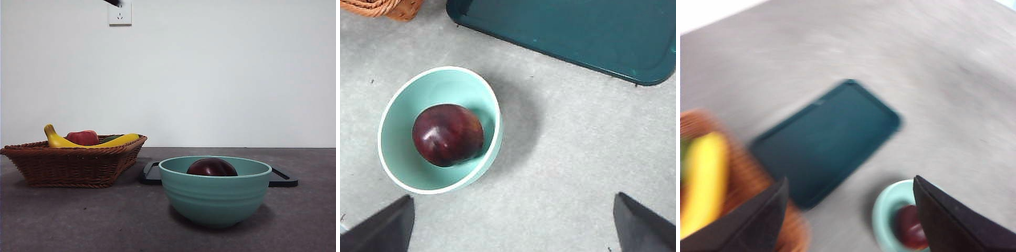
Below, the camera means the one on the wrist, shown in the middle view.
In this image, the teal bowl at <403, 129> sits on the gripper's left.
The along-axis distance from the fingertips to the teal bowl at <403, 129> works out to 23.2 cm.
